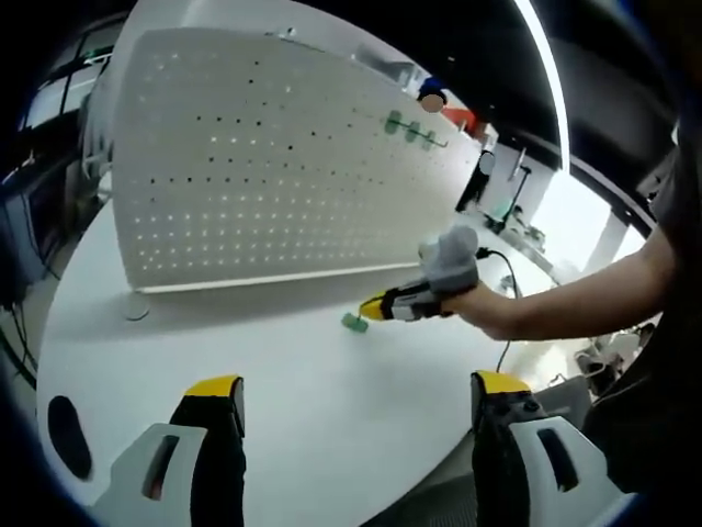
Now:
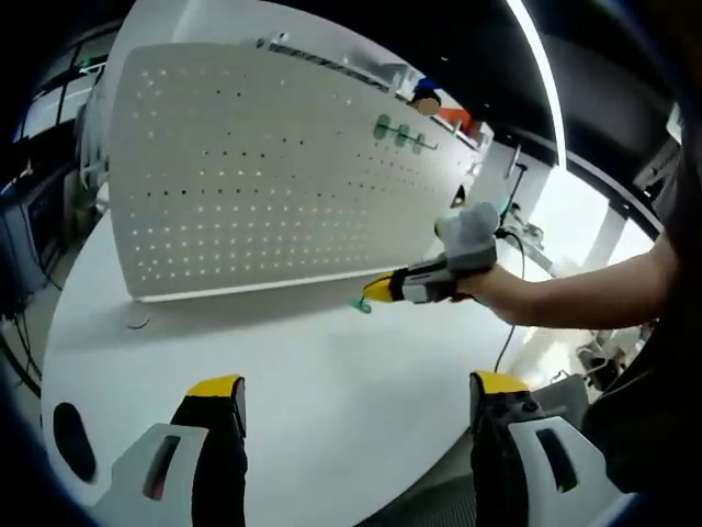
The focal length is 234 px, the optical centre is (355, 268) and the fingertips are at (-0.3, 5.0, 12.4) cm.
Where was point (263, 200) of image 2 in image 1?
[271, 191]
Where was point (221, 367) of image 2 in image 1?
[221, 363]
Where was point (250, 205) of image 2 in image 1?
[257, 196]
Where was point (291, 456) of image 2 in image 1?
[292, 455]
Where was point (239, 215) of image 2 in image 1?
[246, 206]
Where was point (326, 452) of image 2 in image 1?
[327, 452]
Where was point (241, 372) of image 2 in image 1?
[240, 371]
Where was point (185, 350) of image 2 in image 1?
[186, 344]
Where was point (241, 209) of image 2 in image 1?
[248, 199]
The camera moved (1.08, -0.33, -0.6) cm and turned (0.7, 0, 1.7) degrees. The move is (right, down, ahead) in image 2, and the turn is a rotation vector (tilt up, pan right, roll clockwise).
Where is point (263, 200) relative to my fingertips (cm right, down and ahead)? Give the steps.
Same point in image 1: (271, 191)
Lens distortion: small
Corrected for the turn = (271, 191) rotated by (-0.7, 0, -1.7) degrees = (269, 197)
Shift in x = 269 − 263 = 6 px, too small to triangulate
Depth ≈ 30.7 cm
Right of the camera ≈ -13.1 cm
Down from the camera ≈ -9.7 cm
Offset = (right, down, depth) − fingertips = (-13.1, -9.7, 30.7) − (-0.3, 5.0, 12.4) = (-12.8, -14.7, 18.3) cm
Would closing now pinch that exact spot? no
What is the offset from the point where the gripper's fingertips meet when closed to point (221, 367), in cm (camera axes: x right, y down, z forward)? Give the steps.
Same point in image 1: (221, 363)
Lens distortion: too large to triangulate
Depth ≈ 24.9 cm
Right of the camera ≈ -17.6 cm
Down from the camera ≈ 13.0 cm
Offset = (right, down, depth) − fingertips = (-17.6, 13.0, 24.9) − (-0.3, 5.0, 12.4) = (-17.3, 8.0, 12.5) cm
Would closing now pinch that exact spot? no
